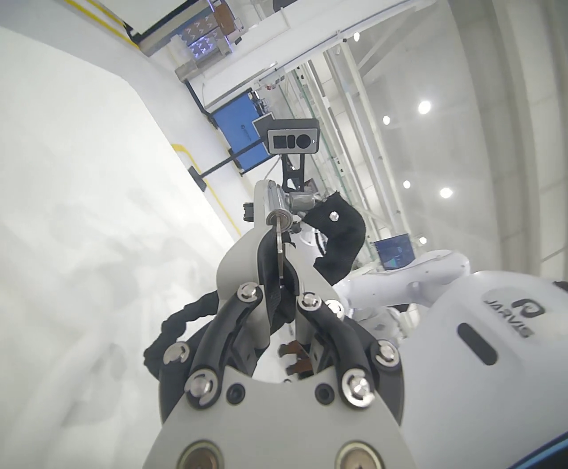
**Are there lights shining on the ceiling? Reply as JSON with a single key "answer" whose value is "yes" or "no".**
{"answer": "yes"}

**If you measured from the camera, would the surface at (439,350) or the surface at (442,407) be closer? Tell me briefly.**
That's the surface at (442,407).

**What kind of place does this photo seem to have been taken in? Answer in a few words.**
A large indoor industrial space

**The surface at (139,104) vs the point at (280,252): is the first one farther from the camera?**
yep

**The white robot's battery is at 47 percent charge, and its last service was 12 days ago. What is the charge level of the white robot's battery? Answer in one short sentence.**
The white robot's battery is at 47 percent charge.

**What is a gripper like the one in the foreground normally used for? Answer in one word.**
Grasping

